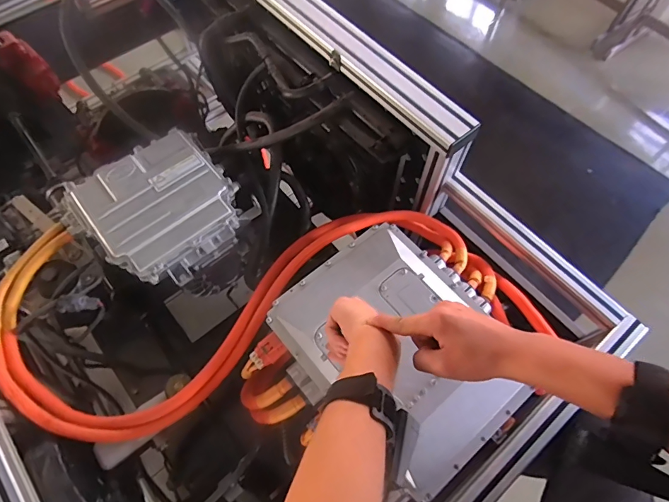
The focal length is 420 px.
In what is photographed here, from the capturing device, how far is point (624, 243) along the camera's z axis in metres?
1.577

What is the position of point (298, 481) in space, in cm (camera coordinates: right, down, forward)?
(-2.6, 16.7, 30.3)

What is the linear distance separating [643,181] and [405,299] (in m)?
1.428

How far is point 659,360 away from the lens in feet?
5.072

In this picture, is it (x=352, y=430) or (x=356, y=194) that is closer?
(x=352, y=430)

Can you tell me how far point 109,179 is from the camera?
85.9cm

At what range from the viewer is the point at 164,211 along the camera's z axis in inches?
33.04

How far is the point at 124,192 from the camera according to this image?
847mm

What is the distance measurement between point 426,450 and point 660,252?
1.349 metres

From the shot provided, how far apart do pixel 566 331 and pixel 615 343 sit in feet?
0.438

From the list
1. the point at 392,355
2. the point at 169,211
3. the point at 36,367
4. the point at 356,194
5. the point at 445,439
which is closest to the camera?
the point at 392,355

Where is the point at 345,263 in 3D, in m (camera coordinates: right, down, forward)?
(0.020, 0.023, 0.768)

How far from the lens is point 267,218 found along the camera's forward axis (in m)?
0.918

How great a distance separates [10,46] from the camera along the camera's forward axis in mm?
1202

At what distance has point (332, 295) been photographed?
2.419ft

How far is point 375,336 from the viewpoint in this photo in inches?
17.34

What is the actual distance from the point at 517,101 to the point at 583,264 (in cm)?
76.5

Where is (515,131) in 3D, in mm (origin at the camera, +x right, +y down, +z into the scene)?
(810, -532, 1871)

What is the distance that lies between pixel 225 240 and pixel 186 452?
0.586 meters

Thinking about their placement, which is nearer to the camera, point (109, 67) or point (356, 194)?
point (356, 194)

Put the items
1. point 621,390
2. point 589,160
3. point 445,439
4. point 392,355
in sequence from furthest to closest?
point 589,160 → point 445,439 → point 392,355 → point 621,390

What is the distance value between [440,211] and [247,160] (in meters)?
0.469

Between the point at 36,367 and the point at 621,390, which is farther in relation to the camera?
the point at 36,367
